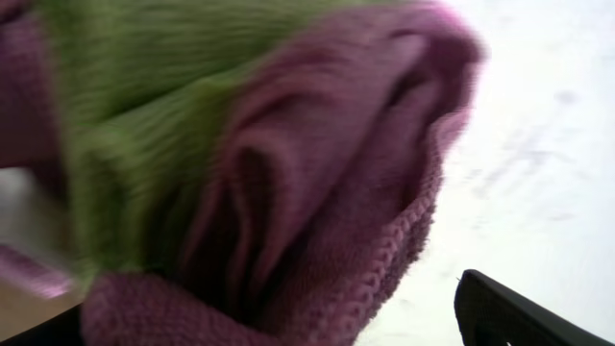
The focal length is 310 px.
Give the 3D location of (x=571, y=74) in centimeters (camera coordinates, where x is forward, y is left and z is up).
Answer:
(15.1, -12.8, 4.8)

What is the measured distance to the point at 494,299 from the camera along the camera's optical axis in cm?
7.6

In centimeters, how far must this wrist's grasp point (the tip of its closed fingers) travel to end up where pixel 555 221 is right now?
18.3

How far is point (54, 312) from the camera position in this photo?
6.04 inches

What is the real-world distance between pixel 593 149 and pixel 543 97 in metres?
0.040

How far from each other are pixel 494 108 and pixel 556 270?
0.129 m

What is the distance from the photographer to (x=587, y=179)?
0.568 ft

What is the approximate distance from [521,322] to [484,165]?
14.5cm

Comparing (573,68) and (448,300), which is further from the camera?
(448,300)

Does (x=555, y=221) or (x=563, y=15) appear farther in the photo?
(x=555, y=221)

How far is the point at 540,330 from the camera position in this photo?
61 millimetres

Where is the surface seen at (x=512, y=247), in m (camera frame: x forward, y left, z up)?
(0.215, -0.140, -0.051)

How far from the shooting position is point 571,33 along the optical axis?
14.3cm

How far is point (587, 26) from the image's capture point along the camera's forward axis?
140 millimetres

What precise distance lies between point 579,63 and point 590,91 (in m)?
0.016

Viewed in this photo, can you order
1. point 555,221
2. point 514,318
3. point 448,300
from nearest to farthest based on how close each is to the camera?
point 514,318, point 555,221, point 448,300

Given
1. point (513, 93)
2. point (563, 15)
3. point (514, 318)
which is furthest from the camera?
point (513, 93)

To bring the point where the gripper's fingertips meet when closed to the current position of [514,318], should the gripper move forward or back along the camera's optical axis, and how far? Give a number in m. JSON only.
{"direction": "back", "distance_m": 0.027}

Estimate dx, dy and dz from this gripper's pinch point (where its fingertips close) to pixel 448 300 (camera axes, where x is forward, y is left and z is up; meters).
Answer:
(0.169, -0.118, -0.074)

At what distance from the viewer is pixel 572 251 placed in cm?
20.0

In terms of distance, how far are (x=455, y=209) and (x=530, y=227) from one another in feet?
0.152

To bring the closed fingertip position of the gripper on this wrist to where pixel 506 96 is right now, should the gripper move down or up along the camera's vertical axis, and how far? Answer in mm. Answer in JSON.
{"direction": "up", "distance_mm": 75}

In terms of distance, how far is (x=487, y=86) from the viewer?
0.549ft

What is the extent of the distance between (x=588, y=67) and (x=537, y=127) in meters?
0.034

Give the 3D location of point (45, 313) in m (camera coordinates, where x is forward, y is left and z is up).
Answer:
(0.149, 0.128, -0.068)

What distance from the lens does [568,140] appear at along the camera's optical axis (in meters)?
0.166

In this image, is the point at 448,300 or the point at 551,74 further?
the point at 448,300
